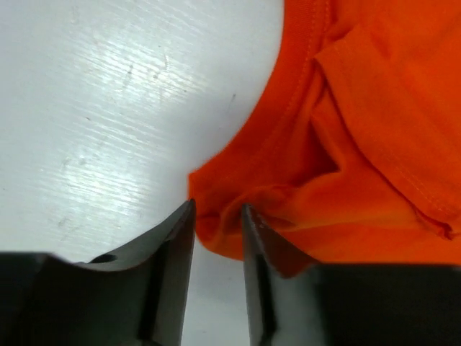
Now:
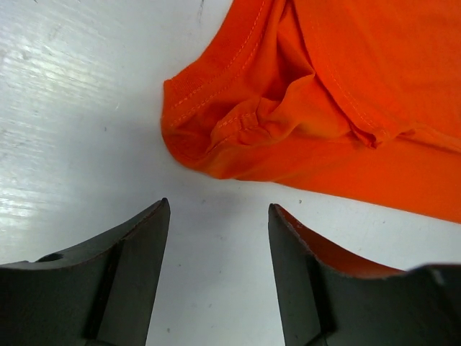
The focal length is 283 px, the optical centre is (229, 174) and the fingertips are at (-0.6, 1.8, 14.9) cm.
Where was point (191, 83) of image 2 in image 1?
[215, 174]
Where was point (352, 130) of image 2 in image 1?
[416, 214]
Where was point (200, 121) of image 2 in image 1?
[222, 210]
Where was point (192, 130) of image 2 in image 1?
[213, 218]
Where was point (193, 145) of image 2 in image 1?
[211, 228]
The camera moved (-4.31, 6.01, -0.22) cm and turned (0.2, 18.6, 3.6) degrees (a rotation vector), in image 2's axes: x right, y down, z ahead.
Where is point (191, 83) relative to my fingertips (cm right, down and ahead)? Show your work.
Match in image 1: (215, 174)
Lens distortion: small
With the camera's turn undone = (215, 174) rotated by (-0.2, -18.6, -3.6) degrees = (118, 179)
Parallax in y = 179 - 83 = 96 px
Pixels from centre = 179 - 174 = 5 px
Depth = (focal length × move down - pixels from centre × move ahead) / parallax = (283 × 6.01 - 5 × (-0.22)) / 96 = (1700.83 - (-1.1)) / 96 = 1701.93 / 96 = 17.7 cm
Right of the camera = (x - centre x) × depth / focal length = (191 - 229) × 17.7 / 283 = -2.4 cm
Down from the camera = (y - centre y) × depth / focal length = (83 - 174) × 17.7 / 283 = -5.7 cm
From the fingertips = (right, down, depth) - fingertips = (-2.4, -5.7, 17.7) - (-0.6, 1.8, 14.9) = (-1.8, -7.5, 2.8) cm
Between the fingers? no
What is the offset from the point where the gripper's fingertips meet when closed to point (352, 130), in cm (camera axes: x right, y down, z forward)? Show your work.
Match in image 1: (416, 214)
Lens distortion: small
With the camera's turn undone = (416, 214) rotated by (-0.2, -18.6, -3.6) degrees = (306, 202)
Parallax in y = 202 - 130 = 72 px
Pixels from centre = 202 - 174 = 28 px
Depth = (focal length × move down - pixels from centre × move ahead) / parallax = (283 × 6.01 - 28 × (-0.22)) / 72 = (1700.83 - (-6.16)) / 72 = 1706.99 / 72 = 23.7 cm
Right of the camera = (x - centre x) × depth / focal length = (352 - 229) × 23.7 / 283 = 10.3 cm
Down from the camera = (y - centre y) × depth / focal length = (130 - 174) × 23.7 / 283 = -3.7 cm
From the fingertips = (right, down, depth) - fingertips = (10.3, -3.7, 23.7) - (-0.6, 1.8, 14.9) = (10.9, -5.5, 8.8) cm
Between the fingers? no
